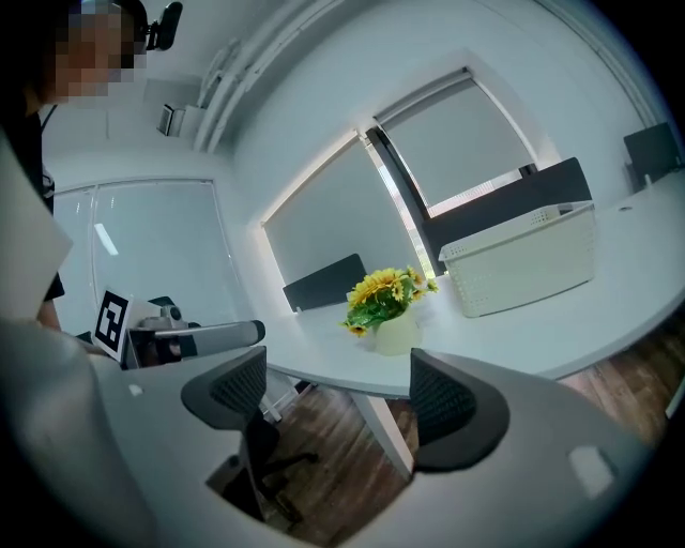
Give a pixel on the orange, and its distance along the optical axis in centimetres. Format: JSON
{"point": null, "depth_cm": null}
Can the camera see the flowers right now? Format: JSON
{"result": true}
